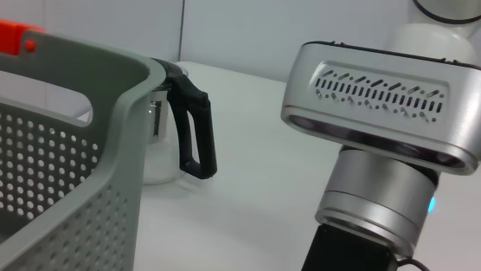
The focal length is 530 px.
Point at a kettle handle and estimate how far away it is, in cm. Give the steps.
Location: (187, 100)
Edges: (180, 69), (205, 178)
Apparent size = √((205 − 180)² + (178 − 69)²) = 112 px
Actual size ≈ 11.6 cm
Depth = focal length × actual size / apparent size = 530 × 11.6 / 112 = 54.9 cm
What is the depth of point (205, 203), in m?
0.542
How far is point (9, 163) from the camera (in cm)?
42.3
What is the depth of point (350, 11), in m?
0.854
